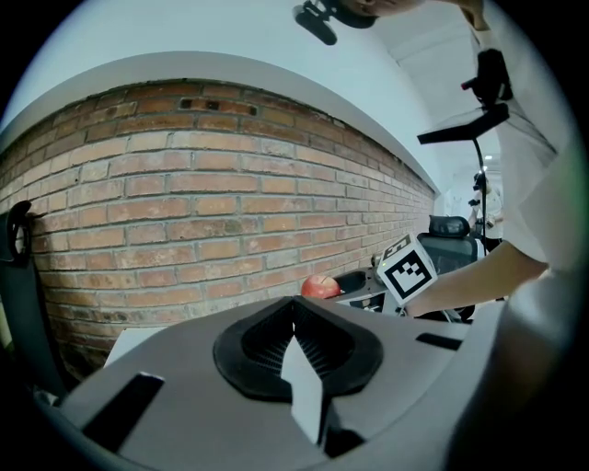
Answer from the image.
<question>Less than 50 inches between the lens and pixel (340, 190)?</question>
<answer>Yes</answer>
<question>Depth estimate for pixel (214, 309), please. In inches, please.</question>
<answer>About 13.7 inches from the camera.</answer>
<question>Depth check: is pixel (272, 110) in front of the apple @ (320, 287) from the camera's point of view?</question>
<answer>No</answer>
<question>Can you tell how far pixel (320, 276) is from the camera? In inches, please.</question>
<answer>Roughly 10.5 inches.</answer>
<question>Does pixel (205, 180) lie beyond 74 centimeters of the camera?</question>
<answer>No</answer>
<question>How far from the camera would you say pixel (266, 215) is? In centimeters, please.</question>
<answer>39.9 centimeters or so.</answer>
